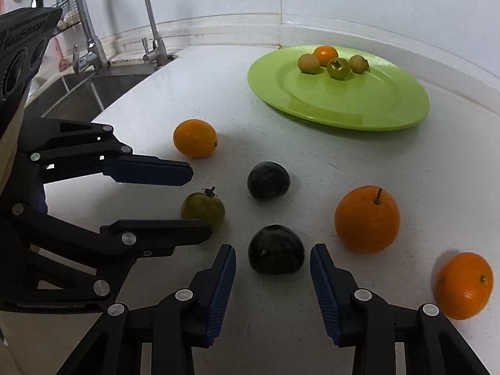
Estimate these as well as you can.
### What's the dark fruit near (274, 251)'s width (cm)?
2.9 cm

### How far is the dark fruit near (274, 251) from me, looking through this camera (cm)?
11.7 cm

